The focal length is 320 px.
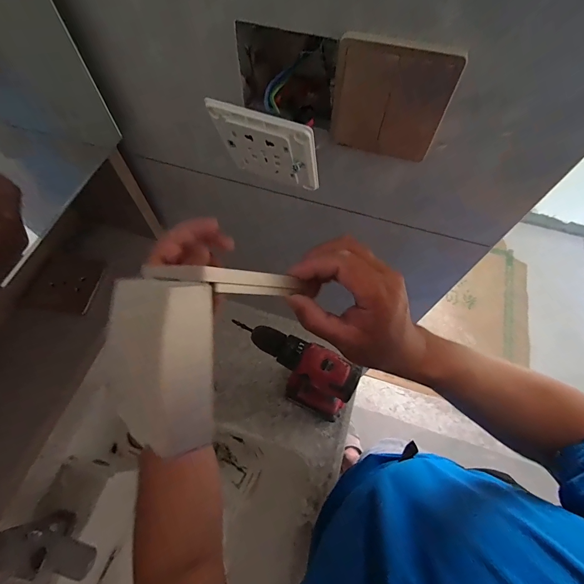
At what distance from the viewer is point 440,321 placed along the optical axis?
1628mm

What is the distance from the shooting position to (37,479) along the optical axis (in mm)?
577

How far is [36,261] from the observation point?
45.1cm

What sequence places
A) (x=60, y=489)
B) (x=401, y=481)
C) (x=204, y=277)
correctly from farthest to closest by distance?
(x=60, y=489) → (x=401, y=481) → (x=204, y=277)

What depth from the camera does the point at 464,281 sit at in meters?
1.742

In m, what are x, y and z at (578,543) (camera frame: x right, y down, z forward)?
(0.176, 0.154, 0.199)

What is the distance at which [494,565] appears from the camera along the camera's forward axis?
0.674 feet

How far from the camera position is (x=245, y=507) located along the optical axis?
71.1 centimetres

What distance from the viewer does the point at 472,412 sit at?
332mm

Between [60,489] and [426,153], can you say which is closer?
[426,153]

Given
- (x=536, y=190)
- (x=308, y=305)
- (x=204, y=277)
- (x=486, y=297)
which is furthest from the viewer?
(x=486, y=297)

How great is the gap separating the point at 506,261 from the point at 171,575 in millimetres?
2035

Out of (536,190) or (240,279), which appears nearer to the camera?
(240,279)

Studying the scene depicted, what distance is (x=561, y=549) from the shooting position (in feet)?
0.643

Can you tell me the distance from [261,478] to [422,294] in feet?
1.815

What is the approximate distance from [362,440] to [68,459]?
1.082 metres

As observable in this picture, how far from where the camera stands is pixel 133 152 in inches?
15.69

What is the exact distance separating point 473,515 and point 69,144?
585 mm

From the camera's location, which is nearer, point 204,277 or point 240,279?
point 204,277

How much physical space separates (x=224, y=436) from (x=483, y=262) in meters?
1.643

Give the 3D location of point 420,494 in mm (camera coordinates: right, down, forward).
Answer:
(130, 206, 329)

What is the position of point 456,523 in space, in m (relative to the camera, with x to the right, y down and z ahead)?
(0.131, 0.184, 0.257)

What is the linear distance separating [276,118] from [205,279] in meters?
0.118
